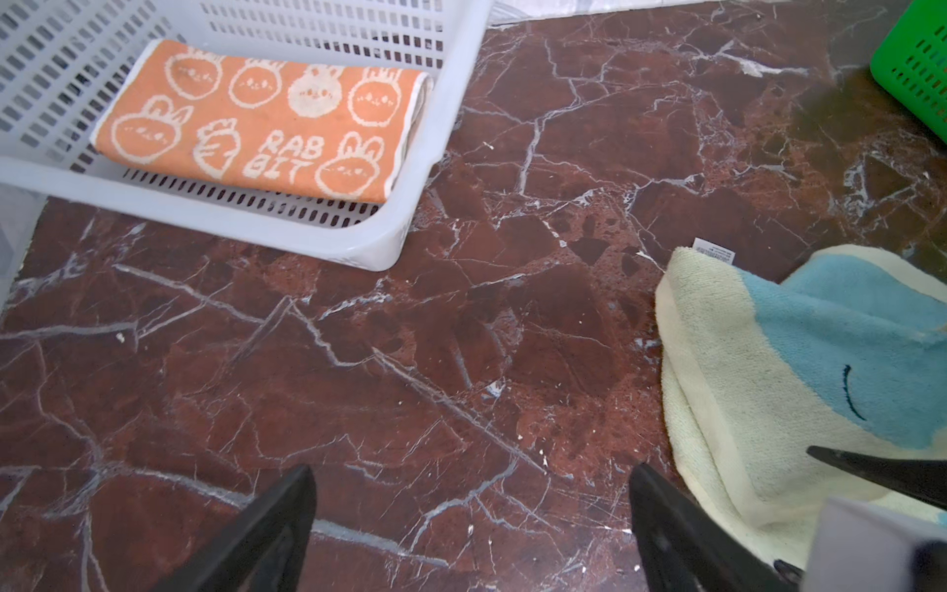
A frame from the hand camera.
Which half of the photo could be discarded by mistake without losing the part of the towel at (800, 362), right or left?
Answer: Left
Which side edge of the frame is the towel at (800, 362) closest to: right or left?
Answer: Right
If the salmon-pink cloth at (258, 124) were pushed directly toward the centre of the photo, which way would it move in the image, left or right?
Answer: Right
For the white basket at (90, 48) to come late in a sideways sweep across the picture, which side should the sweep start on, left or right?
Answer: Right
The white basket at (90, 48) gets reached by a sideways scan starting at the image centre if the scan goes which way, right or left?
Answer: Left
